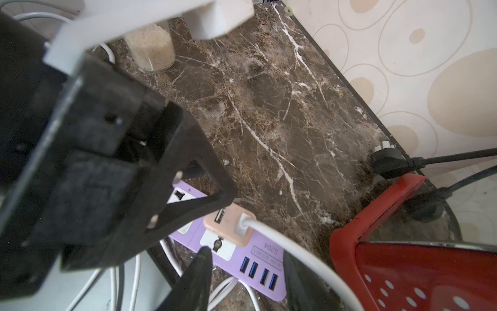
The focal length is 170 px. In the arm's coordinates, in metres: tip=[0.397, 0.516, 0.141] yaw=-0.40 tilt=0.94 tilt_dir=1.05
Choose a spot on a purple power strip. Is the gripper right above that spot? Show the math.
Purple power strip: pixel (261, 255)
Where the gripper would land: (233, 250)
Offset right in the image ≈ 0.028 m
Offset up in the image ≈ -0.003 m
Image right, in the arm's axes = (cos(yaw), sin(yaw)) = (cos(-0.40), sin(-0.40)) = (0.921, -0.389)
Image up, in the arm's axes = (-sin(yaw), cos(yaw)) = (0.389, 0.921)
Move = offset right × image right + offset up × image up = 0.028 × (0.921, -0.389) + (-0.003) × (0.389, 0.921) = (0.025, -0.014) m
New position = tip + move = (0.397, 0.516) + (0.025, -0.014) = (0.422, 0.502) m
Length of the move = √(0.025² + (-0.014)²) = 0.029 m
Lined up (within 0.02 m)? 0.029 ≥ 0.02, so no
